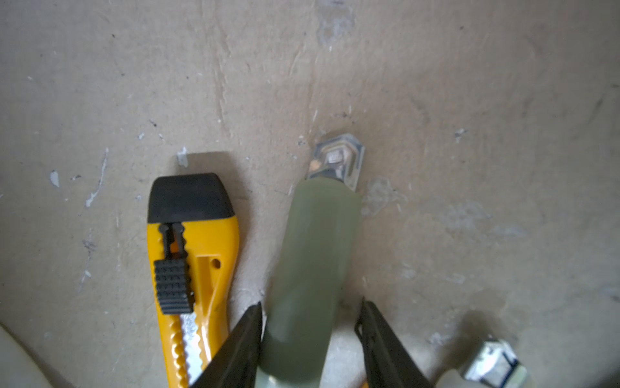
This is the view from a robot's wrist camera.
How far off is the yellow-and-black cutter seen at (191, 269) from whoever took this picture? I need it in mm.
92 mm
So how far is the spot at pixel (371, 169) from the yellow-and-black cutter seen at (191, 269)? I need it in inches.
3.4 in
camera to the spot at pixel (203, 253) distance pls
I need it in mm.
91 mm
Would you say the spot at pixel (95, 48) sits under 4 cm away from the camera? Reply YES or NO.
NO
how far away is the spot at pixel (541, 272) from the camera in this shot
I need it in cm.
8.8 cm
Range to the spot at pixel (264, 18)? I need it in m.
0.092 m
